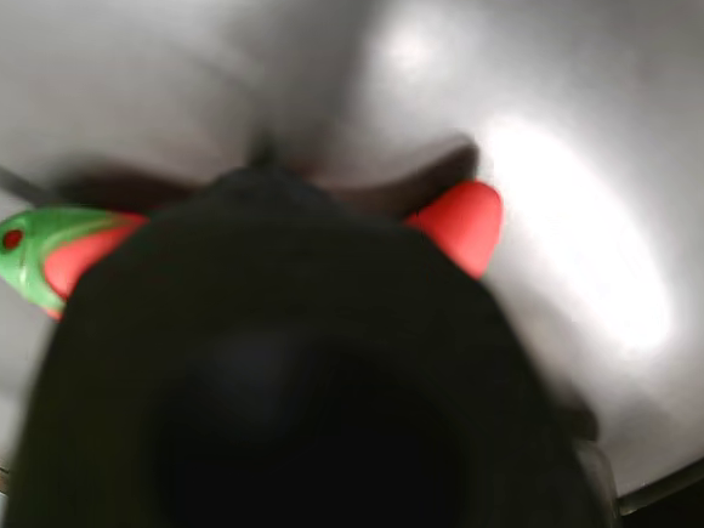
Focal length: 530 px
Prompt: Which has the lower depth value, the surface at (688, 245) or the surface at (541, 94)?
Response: The surface at (541, 94)

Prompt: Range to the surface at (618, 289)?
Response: Approx. 6.1 inches

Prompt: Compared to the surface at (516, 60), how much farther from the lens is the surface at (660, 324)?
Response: Approx. 3.0 inches

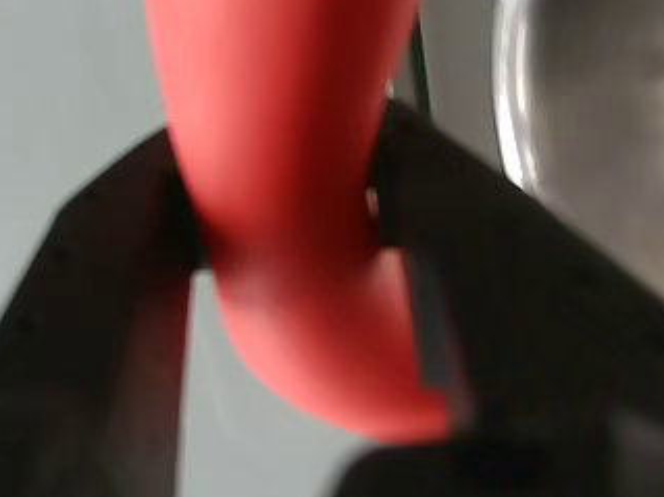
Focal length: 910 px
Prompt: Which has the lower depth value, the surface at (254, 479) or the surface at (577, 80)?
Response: The surface at (577, 80)

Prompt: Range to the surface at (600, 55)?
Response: Approx. 11.0 inches

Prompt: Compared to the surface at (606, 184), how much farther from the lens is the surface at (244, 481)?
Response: Approx. 9.5 inches

